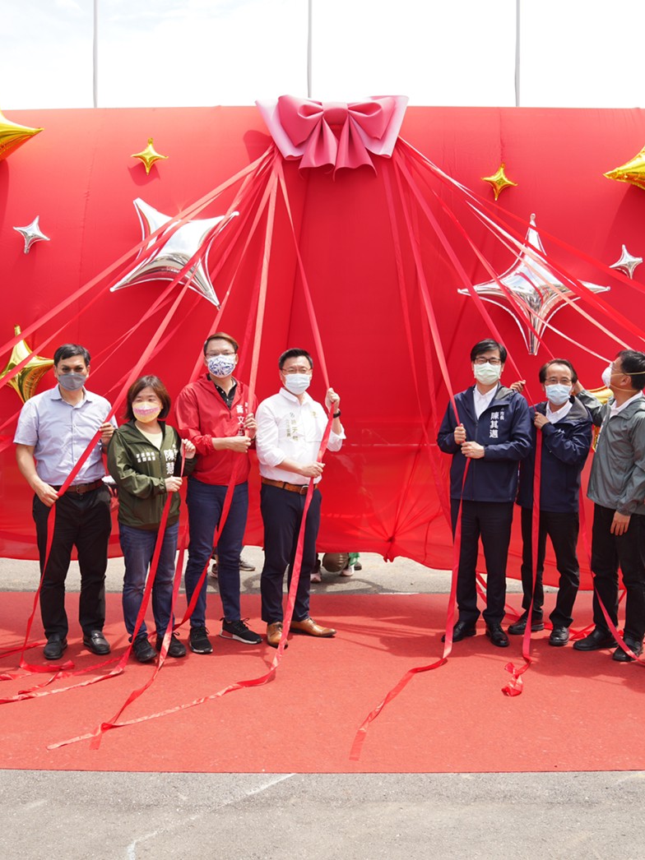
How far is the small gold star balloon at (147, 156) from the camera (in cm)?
562.1
